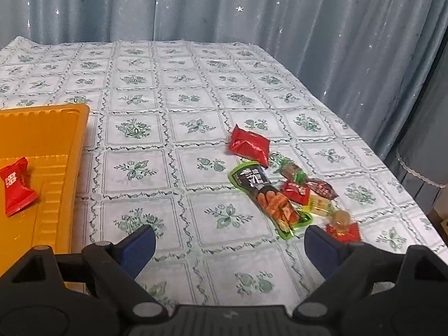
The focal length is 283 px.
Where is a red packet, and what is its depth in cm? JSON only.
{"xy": [250, 145], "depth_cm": 39.2}
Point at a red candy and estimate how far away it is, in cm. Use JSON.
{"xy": [16, 186], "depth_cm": 25.2}
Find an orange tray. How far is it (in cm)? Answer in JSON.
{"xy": [60, 145], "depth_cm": 33.2}
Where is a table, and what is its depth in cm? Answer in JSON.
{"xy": [177, 103], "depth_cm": 48.7}
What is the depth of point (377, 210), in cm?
36.6
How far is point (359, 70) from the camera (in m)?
1.169
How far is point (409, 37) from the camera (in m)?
1.006
